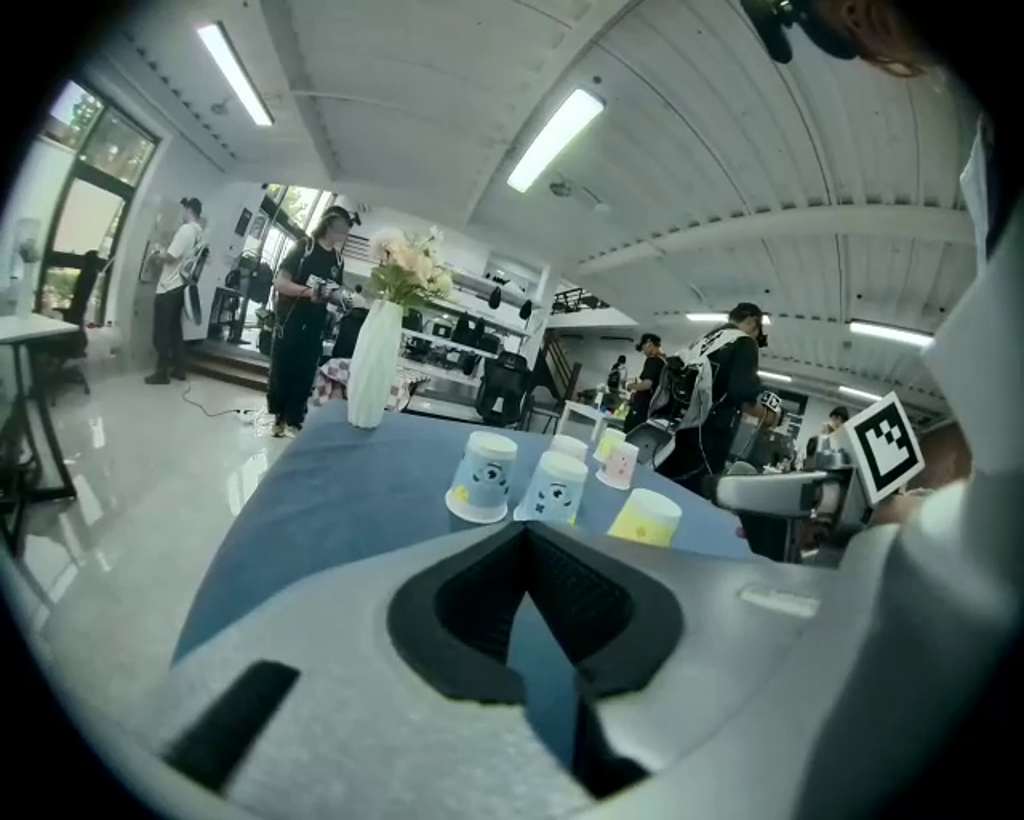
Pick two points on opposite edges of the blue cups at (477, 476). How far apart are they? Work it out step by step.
True span ≈ 5.9 cm
Edge pixels: (455, 473), (508, 481)
Apparent span = sqrt((508 - 455)^2 + (481 - 473)^2) = 54 px
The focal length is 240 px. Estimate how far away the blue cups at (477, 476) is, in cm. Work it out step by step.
Depth = focal length * true span / apparent span = 240 * 5.9 / 54 = 26.2 cm
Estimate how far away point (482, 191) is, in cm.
209.4
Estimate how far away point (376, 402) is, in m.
0.371
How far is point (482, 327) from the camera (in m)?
2.777
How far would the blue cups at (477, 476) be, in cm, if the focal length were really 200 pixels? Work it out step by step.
Depth = focal length * true span / apparent span = 200 * 5.9 / 54 = 21.9 cm
